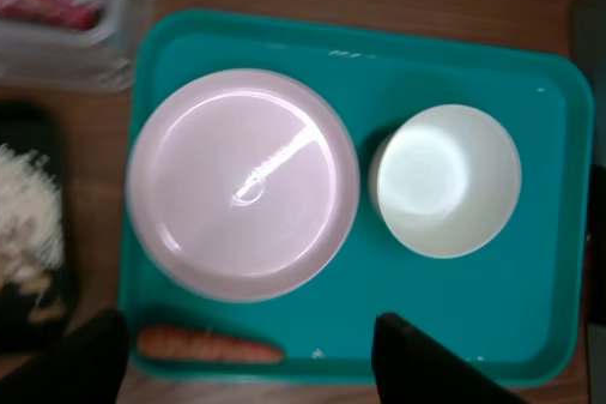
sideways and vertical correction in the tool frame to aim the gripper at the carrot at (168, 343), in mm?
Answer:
66 mm left, 171 mm down
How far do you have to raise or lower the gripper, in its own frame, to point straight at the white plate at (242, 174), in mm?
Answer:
63 mm down
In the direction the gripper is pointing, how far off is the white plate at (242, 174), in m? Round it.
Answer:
0.23 m
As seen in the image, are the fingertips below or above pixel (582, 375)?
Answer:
above
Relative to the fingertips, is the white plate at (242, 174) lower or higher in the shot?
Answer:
higher
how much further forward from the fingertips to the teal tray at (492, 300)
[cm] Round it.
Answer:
21 cm
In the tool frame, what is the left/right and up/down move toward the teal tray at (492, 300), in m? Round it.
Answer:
0.23 m right, 0.18 m down
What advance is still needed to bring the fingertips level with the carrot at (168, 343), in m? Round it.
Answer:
0.15 m
